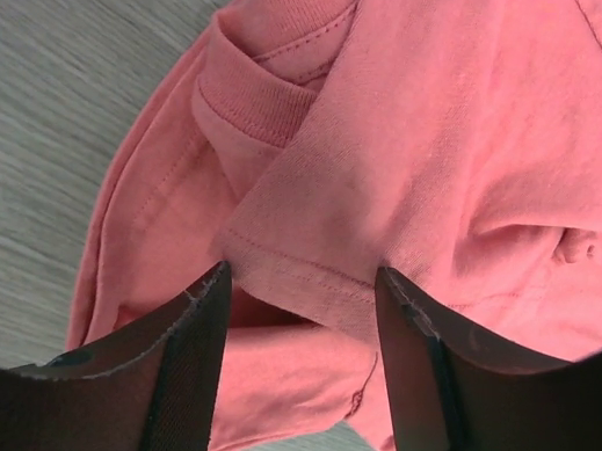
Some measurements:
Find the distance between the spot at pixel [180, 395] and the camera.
86 mm.
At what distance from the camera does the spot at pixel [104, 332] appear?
152 mm.
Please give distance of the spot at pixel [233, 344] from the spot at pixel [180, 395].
75 mm.
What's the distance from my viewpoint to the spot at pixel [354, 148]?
137 mm.
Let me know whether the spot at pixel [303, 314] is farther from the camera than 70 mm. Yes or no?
Yes.
